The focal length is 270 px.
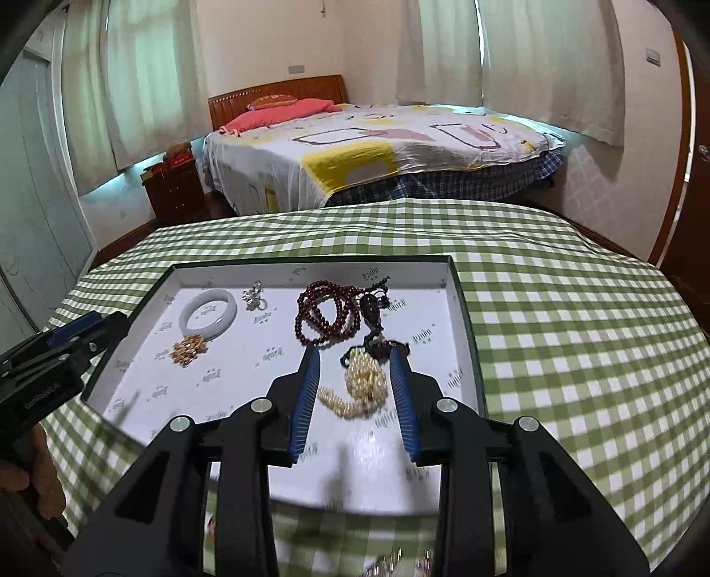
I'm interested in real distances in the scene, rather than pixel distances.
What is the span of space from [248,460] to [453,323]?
20.2cm

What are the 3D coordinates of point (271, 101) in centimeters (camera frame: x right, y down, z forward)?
(-67.0, -148.4, 176.1)

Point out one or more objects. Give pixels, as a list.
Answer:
- dark red bead necklace (326, 313)
- cream pearl strand (362, 386)

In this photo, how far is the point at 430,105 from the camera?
1574 mm

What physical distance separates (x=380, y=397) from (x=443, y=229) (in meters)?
0.291

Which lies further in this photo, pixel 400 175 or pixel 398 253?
pixel 400 175

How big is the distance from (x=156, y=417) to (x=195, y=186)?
2.115 meters

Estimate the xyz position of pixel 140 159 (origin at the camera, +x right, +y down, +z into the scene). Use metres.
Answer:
(-1.771, -1.041, 1.543)

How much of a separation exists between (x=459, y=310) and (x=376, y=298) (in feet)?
0.240

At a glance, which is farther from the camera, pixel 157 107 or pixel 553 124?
pixel 157 107

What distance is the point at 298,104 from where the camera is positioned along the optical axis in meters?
1.813

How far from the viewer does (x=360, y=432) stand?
0.162 m

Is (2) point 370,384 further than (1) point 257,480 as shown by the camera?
Yes

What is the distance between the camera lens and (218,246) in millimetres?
389

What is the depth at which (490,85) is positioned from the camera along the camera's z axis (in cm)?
115.4

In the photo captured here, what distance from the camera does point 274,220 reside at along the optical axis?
446 mm

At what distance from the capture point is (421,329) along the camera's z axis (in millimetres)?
225

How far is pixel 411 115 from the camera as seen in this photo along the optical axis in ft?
3.716
